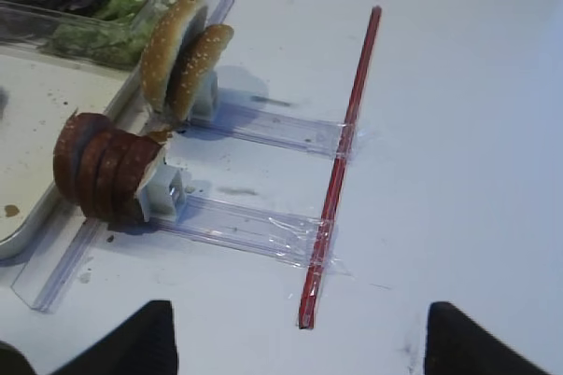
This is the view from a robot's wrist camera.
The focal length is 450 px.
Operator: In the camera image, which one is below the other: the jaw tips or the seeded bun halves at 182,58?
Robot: The jaw tips.
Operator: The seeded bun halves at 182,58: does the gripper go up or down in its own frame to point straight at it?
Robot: Up.
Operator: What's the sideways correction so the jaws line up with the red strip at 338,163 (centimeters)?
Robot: Right 3.3 cm.
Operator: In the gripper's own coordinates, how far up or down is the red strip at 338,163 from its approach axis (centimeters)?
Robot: Down 3.1 cm.
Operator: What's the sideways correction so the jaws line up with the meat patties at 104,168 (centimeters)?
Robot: Left 12.4 cm.
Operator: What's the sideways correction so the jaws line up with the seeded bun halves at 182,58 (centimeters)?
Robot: Left 8.4 cm.
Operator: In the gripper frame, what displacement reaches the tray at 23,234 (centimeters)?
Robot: Left 18.4 cm / down 5.4 cm / forward 18.2 cm.
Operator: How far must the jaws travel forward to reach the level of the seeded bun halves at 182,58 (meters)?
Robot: 0.251 m.
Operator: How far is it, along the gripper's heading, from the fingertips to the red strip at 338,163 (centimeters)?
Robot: 27.3 cm.
